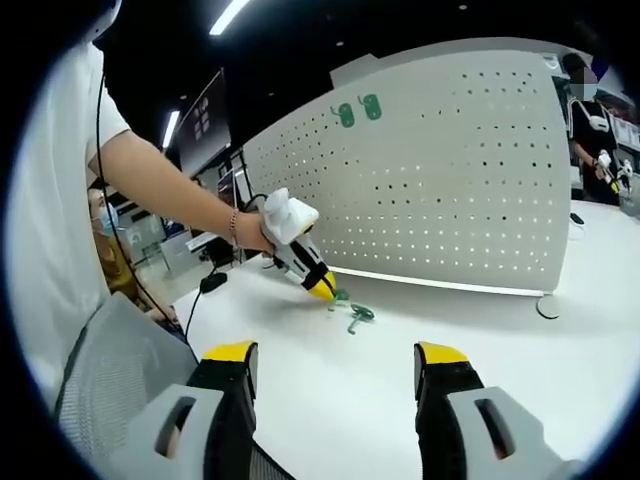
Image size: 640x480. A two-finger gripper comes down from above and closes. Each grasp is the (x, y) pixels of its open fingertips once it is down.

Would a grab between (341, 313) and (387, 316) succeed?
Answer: Yes

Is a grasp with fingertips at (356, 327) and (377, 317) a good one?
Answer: No

